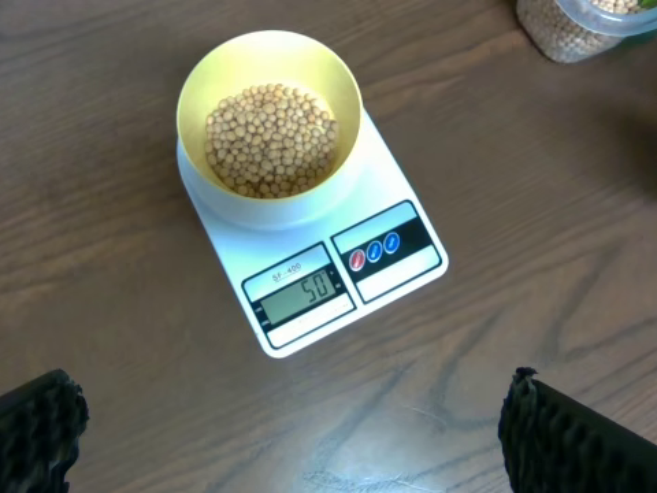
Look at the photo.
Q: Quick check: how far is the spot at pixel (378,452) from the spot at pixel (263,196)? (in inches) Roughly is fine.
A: Close to 8 in.
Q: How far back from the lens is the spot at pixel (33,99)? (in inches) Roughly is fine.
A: Its depth is about 14 in.
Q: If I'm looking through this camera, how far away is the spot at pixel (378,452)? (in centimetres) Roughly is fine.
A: Close to 32 cm.
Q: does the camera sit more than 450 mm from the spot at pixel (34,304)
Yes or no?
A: no
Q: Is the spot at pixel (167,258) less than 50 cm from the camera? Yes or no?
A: yes
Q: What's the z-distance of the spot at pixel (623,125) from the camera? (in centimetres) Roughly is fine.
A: 39 cm.
